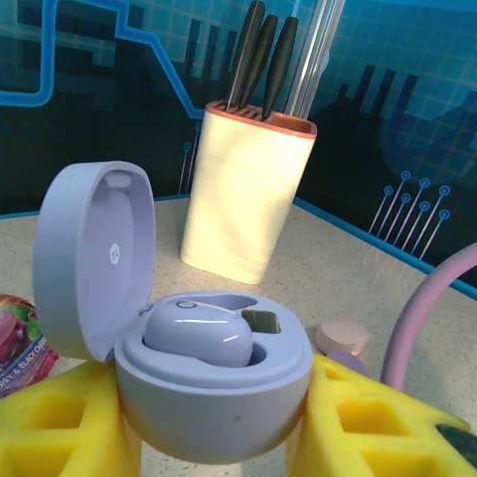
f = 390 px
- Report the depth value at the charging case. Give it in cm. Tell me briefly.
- The distance between the lens and the charging case is 6.0 centimeters.
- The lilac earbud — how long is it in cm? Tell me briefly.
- End to end, the lilac earbud spans about 2.1 centimeters.
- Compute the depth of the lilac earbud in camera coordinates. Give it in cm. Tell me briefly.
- The lilac earbud has a depth from the camera of 6.9 centimeters.
